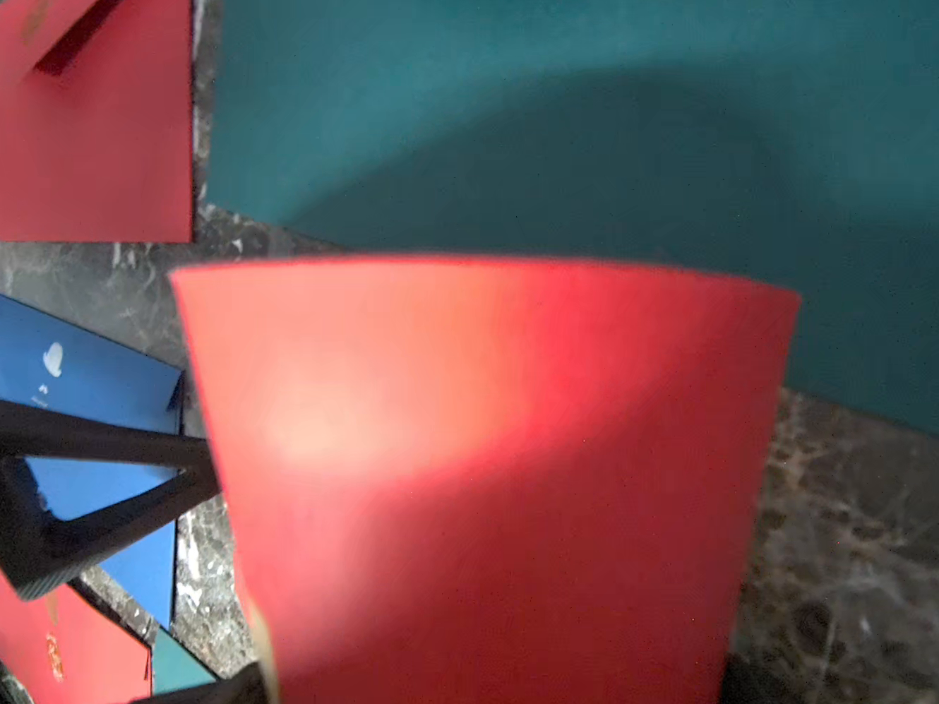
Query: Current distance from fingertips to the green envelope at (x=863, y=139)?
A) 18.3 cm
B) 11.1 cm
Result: B) 11.1 cm
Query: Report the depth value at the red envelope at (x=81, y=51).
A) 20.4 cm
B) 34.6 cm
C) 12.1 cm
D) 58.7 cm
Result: A) 20.4 cm
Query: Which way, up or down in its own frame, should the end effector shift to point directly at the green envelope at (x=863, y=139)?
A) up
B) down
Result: A) up
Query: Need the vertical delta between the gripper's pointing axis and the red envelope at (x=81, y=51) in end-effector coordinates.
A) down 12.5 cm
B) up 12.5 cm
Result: B) up 12.5 cm
